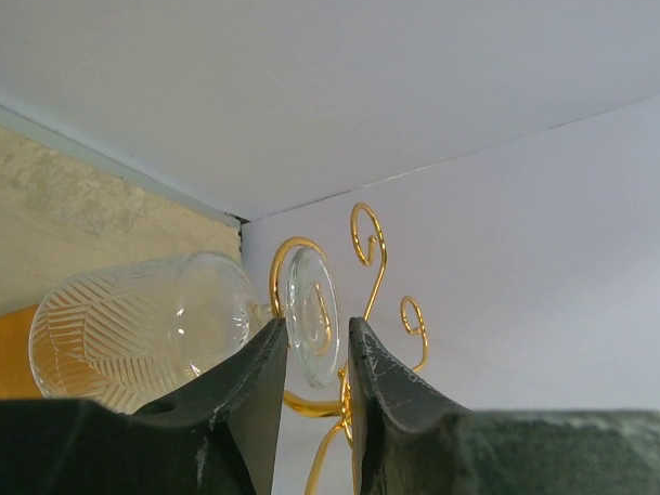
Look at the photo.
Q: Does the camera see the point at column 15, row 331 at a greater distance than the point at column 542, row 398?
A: No
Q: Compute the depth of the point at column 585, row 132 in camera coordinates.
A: 23.0 inches
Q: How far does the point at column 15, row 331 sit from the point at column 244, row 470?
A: 15.3 inches
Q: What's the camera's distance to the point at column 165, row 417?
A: 2.6 inches
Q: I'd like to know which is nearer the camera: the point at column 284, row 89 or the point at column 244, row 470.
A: The point at column 244, row 470
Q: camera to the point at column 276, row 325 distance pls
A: 5.2 inches
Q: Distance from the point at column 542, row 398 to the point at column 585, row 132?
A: 14.6 inches
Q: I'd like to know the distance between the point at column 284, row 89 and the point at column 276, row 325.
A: 15.4 inches
